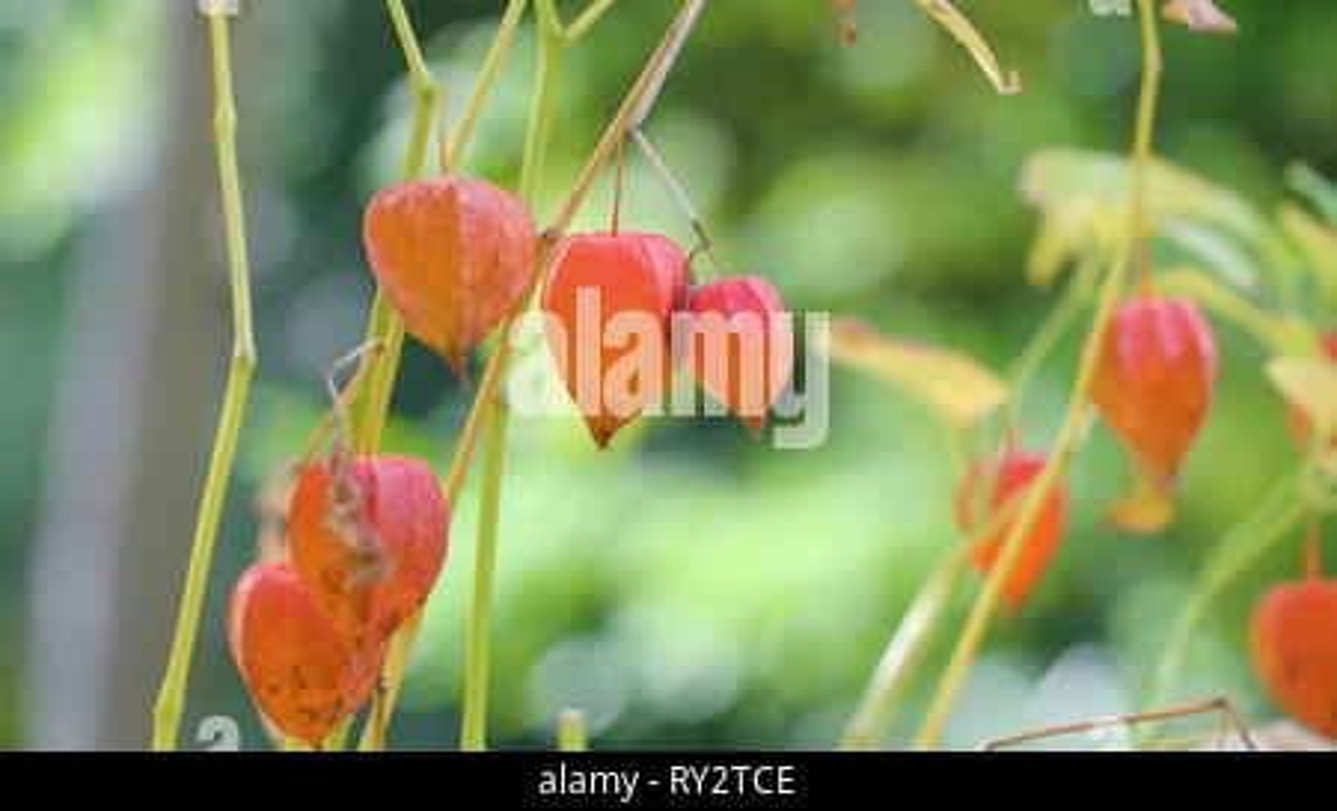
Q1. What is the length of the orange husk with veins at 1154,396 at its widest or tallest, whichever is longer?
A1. 5.9 cm

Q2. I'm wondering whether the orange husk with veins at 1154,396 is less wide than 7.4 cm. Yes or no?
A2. yes

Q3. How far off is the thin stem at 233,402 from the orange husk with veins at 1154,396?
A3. 24.2 cm

